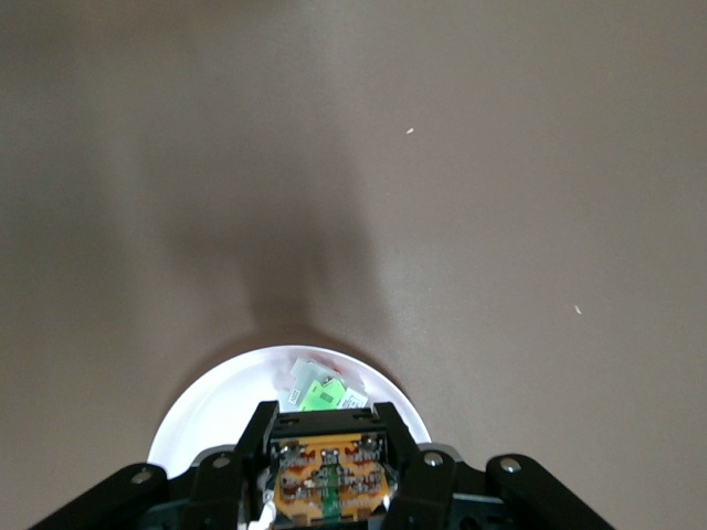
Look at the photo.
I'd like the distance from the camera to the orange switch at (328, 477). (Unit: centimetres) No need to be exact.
12 centimetres
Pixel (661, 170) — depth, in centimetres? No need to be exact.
29 centimetres
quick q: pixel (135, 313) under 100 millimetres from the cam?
No
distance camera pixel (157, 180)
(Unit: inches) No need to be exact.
11 inches
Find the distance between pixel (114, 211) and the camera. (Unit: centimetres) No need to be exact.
28 centimetres
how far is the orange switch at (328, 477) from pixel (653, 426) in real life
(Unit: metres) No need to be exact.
0.28 metres
